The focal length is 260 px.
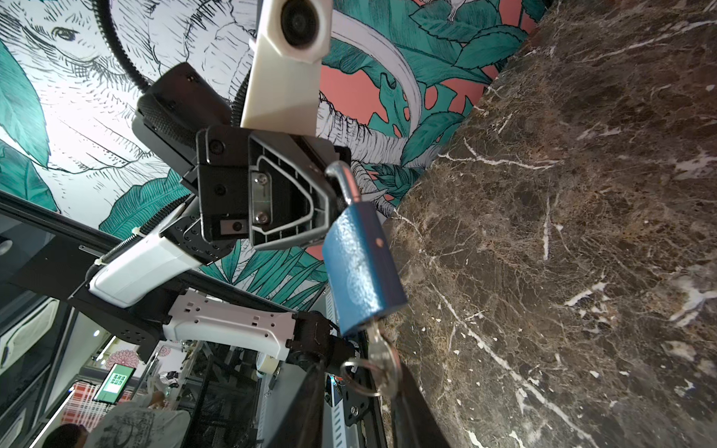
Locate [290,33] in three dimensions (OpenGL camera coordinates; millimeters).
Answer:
(-37, 97, -141)

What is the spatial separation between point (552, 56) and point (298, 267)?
2.397 feet

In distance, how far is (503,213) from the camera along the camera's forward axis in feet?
1.273

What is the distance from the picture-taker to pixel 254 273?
76.1 cm

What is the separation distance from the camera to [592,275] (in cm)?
26.5

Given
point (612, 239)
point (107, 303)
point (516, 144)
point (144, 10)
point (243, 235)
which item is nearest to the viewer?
point (243, 235)

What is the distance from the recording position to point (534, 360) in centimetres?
27.0

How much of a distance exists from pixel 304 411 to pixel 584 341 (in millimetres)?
300

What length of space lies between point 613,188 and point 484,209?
154 millimetres

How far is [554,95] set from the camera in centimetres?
41.3

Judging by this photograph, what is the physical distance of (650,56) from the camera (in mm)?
322

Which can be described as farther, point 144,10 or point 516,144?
point 144,10

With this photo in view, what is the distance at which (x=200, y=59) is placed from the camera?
0.510 metres

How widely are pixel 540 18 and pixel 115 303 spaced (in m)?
0.930

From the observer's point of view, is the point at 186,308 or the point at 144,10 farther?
the point at 144,10

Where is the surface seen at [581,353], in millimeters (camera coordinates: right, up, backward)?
(213, -116, -243)

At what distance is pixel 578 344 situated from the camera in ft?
0.813

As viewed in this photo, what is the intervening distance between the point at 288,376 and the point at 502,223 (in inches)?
26.24

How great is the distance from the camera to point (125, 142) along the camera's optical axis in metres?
0.553

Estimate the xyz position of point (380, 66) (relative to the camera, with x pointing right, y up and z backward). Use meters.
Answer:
(0.047, 0.323, -0.569)

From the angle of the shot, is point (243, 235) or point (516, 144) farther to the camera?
point (516, 144)

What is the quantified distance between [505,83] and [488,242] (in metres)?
0.338

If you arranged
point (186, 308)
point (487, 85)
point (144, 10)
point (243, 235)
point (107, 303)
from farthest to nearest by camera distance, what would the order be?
point (487, 85) > point (144, 10) > point (186, 308) > point (107, 303) > point (243, 235)
